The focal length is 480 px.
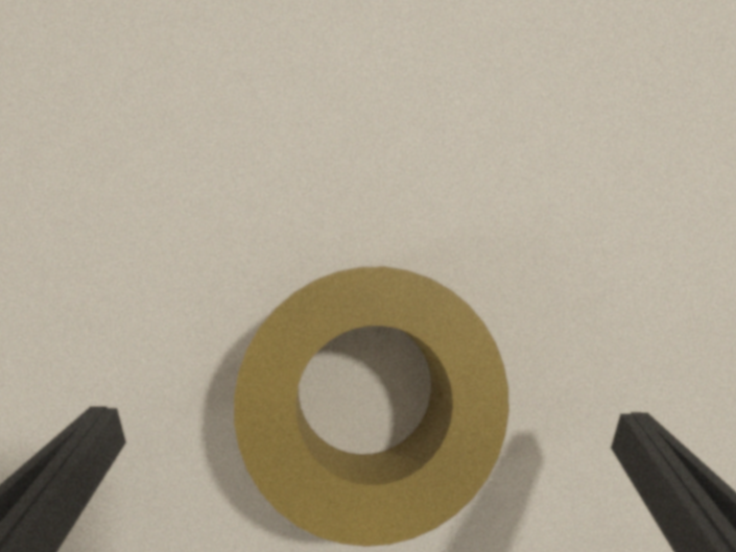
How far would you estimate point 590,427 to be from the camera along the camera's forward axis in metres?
0.12

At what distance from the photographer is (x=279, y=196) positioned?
0.378 ft

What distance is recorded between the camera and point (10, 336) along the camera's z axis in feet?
0.35

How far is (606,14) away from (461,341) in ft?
0.32

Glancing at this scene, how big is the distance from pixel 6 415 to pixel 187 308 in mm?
45

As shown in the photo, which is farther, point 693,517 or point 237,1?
point 237,1

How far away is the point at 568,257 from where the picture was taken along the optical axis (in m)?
0.12

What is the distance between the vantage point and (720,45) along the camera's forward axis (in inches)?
5.12

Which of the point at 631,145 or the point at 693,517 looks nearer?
the point at 693,517

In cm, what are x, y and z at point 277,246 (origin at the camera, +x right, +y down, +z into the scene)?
(-2.2, -0.7, 11.5)

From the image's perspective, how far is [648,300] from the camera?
0.410 feet

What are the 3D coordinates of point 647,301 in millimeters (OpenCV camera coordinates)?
(73, 7, 125)

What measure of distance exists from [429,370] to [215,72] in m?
0.09

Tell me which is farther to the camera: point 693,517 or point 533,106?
point 533,106

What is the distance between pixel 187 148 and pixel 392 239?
0.05 m

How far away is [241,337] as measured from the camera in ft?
0.37

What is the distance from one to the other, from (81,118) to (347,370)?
0.09 meters

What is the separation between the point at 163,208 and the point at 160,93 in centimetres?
2.7

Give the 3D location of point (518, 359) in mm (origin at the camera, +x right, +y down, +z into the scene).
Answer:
(38, 21, 121)

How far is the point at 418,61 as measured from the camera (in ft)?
0.40

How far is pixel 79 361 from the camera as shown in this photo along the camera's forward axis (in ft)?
0.36
